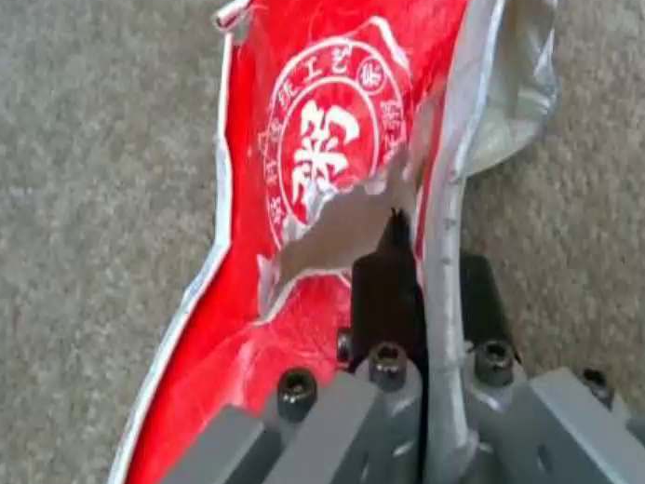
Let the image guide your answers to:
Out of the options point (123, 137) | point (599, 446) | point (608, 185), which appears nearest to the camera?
point (599, 446)

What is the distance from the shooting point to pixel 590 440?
6.6cm

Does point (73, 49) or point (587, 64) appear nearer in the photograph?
point (587, 64)

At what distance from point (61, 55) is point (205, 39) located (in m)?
0.05

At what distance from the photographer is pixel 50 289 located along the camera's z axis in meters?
0.14

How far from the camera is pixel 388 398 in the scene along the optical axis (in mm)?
89

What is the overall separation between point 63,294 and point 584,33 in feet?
0.53

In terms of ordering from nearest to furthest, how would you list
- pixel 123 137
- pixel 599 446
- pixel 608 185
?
pixel 599 446 < pixel 608 185 < pixel 123 137

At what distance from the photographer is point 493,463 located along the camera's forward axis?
3.52 inches

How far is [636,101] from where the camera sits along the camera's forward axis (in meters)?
0.12

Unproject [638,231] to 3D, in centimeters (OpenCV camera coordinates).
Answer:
(8.0, -0.2, 10.8)

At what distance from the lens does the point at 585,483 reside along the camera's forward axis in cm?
6.6

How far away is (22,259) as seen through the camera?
14.2cm

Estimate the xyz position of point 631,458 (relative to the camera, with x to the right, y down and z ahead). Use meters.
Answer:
(0.046, 0.024, 0.063)

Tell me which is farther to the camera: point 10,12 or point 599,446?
point 10,12

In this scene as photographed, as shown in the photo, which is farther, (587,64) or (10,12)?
(10,12)

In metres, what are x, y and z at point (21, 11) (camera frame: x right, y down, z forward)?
(-0.101, -0.059, 0.165)

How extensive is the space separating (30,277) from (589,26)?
0.17m

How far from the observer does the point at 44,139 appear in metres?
0.15

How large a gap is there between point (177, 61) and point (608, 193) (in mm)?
133

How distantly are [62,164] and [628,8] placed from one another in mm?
171

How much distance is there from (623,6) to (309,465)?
128 mm

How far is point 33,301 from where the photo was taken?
14.2 centimetres
